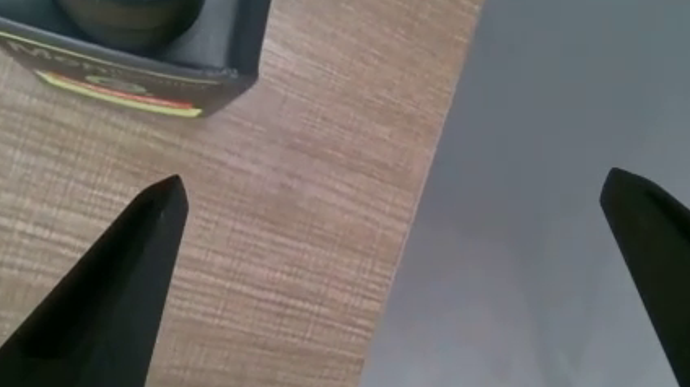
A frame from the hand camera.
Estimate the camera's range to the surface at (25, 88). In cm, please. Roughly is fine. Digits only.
18
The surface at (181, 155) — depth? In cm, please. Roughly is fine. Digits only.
21
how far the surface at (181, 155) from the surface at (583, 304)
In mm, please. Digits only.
1197
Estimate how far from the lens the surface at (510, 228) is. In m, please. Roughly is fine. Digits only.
1.11
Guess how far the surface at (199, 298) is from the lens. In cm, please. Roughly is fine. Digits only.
21
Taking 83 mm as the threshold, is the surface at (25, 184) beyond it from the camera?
yes
